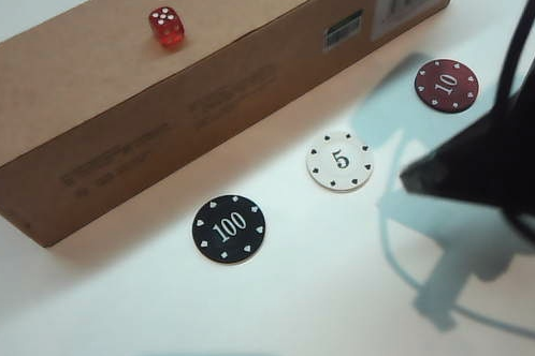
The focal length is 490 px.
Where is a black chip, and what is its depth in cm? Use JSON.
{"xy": [230, 228], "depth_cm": 25.7}
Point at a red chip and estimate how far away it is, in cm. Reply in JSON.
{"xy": [445, 85], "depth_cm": 30.0}
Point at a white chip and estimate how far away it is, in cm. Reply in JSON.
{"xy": [338, 161], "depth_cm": 27.7}
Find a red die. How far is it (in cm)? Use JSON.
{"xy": [167, 26], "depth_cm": 21.6}
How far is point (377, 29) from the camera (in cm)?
29.6
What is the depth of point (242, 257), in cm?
25.0
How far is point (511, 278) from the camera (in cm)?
25.0
